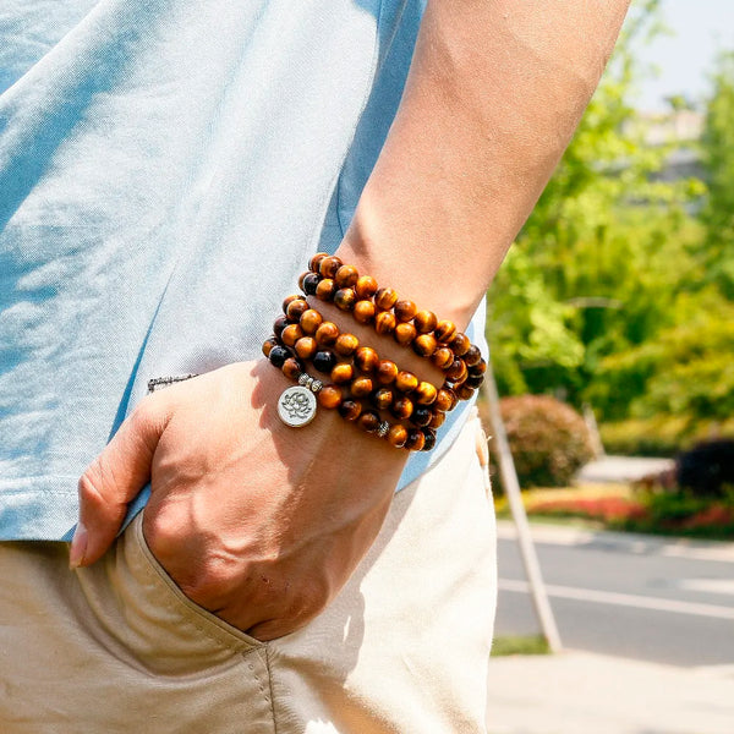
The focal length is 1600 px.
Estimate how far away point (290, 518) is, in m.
0.61
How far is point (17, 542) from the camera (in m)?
0.65
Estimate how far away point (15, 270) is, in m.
0.67
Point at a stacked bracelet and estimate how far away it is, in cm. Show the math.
Location: (363, 363)
Edges: (278, 317), (466, 398)
Span in the image = √((466 - 278)² + (398 - 317)²) = 205 px
Real span ≈ 8.0 cm
Distance = focal length · real span / span in the image = 1600 · 8.0 / 205 = 62.4 cm
